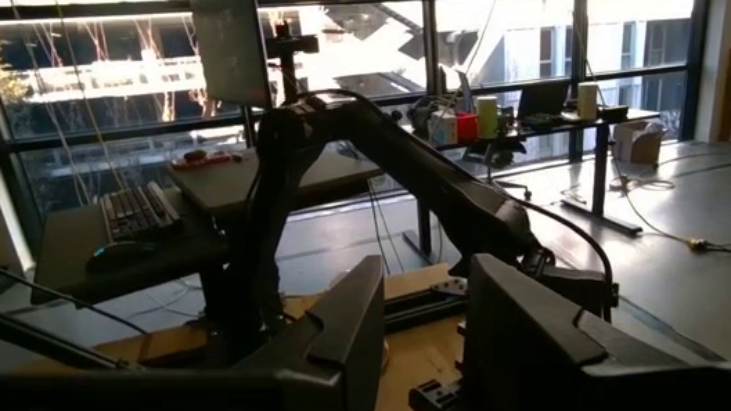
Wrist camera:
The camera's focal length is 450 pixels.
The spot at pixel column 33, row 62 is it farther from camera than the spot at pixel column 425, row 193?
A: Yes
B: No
A
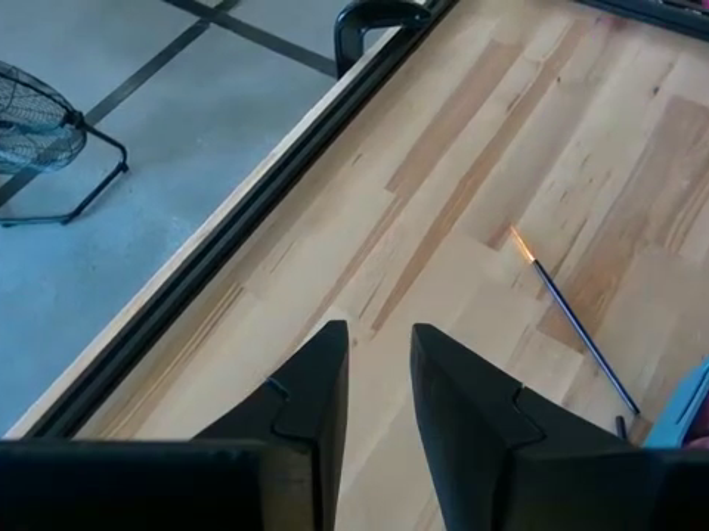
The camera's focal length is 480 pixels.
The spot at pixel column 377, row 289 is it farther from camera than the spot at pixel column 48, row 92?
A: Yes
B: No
B
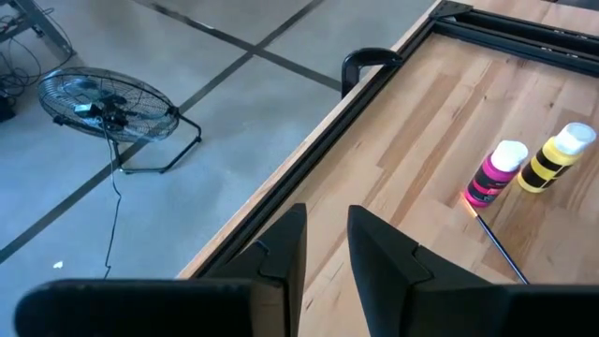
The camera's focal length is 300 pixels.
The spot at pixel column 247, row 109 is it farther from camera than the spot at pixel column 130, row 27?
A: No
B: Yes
A
